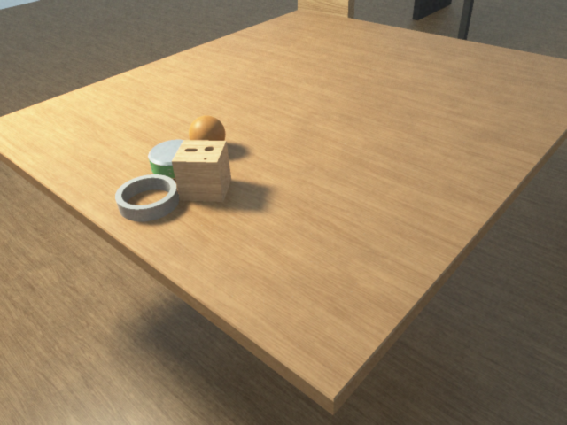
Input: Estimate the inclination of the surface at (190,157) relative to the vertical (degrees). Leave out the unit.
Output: 89
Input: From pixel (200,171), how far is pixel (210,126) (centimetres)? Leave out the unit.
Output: 14
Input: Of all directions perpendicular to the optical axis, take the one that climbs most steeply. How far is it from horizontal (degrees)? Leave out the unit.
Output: 52
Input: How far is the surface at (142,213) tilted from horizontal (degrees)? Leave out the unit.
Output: 89
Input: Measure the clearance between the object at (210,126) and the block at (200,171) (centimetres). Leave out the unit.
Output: 6
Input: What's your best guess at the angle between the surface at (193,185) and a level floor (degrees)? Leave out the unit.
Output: 90
